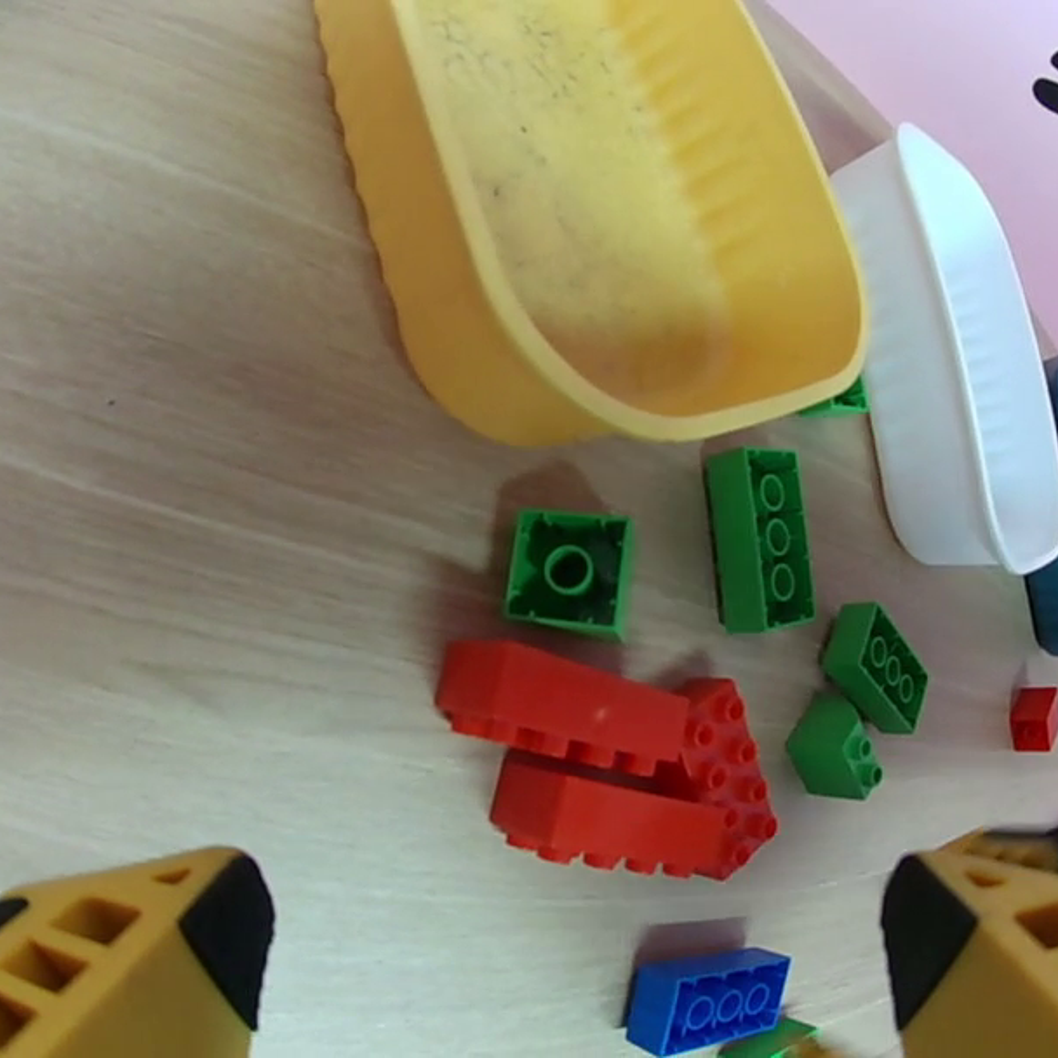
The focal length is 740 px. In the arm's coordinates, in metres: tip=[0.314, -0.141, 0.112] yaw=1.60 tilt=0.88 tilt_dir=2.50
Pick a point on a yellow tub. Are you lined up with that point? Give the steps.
Yellow tub: at (616, 194)
Spot straight below the gripper: (331, 789)
Gap right in the image ≈ 0.089 m
Gap up in the image ≈ 0.203 m
Image right, in the arm's axes = (cos(yaw), sin(yaw)) = (cos(1.60), sin(1.60)) = (-0.029, 1.000)
Image up, in the arm's axes = (-sin(yaw), cos(yaw)) = (-1.000, -0.029)
Move = gap right × image right + gap up × image up = 0.089 × (-0.029, 1.000) + 0.203 × (-1.000, -0.029) = (-0.206, 0.083) m
Target = tip + move = (0.314, -0.141) + (-0.206, 0.083) = (0.108, -0.058) m
Distance to move = √((-0.206)² + 0.083²) = 0.222 m
Lined up (within 0.02 m)? 0.222 ≥ 0.02, so no
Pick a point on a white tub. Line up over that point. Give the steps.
White tub: at (949, 366)
Spot straight below the gripper: (331, 789)
Gap right in the image ≈ 0.242 m
Gap up in the image ≈ 0.162 m
Image right, in the arm's axes = (cos(yaw), sin(yaw)) = (cos(1.60), sin(1.60)) = (-0.029, 1.000)
Image up, in the arm's axes = (-sin(yaw), cos(yaw)) = (-1.000, -0.029)
Move = gap right × image right + gap up × image up = 0.242 × (-0.029, 1.000) + 0.162 × (-1.000, -0.029) = (-0.169, 0.237) m
Target = tip + move = (0.314, -0.141) + (-0.169, 0.237) = (0.145, 0.096) m
Distance to move = √((-0.169)² + 0.237²) = 0.291 m
Lined up before the move (within 0.02 m)? 0.291 ≥ 0.02, so no
